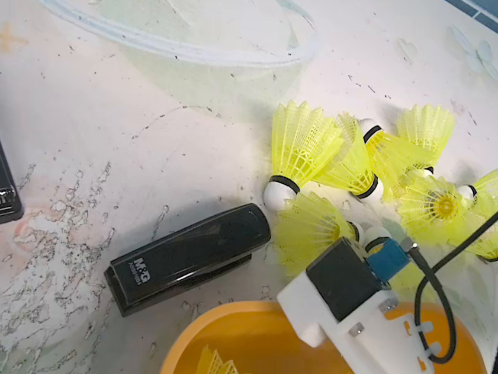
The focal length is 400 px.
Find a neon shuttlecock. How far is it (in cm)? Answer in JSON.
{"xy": [306, 134], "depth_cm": 31.3}
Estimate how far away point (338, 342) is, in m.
0.17
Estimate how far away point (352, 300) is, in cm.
17.6
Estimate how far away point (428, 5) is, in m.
0.61
